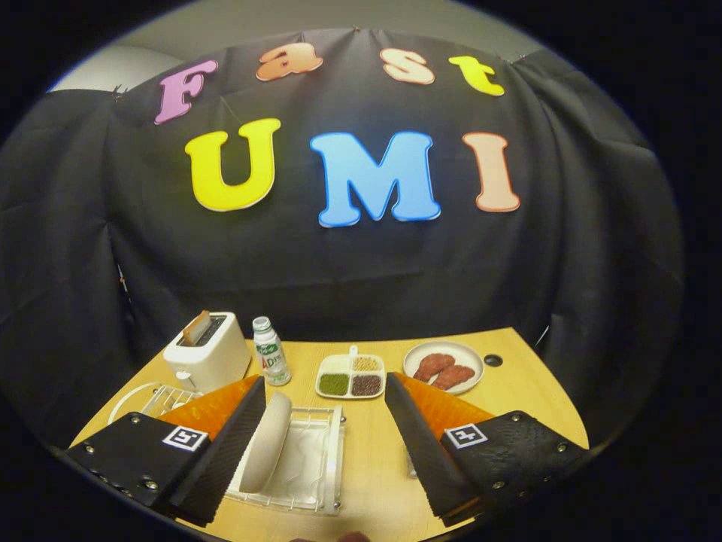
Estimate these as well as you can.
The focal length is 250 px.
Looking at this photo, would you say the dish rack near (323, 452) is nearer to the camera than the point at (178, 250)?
yes

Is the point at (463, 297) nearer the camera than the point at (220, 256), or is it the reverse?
the point at (220, 256)

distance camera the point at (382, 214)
roughly 64.6cm

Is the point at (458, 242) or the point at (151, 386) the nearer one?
the point at (151, 386)

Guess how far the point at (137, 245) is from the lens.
roughly 59.0cm

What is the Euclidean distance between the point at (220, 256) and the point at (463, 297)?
roughly 76.3cm

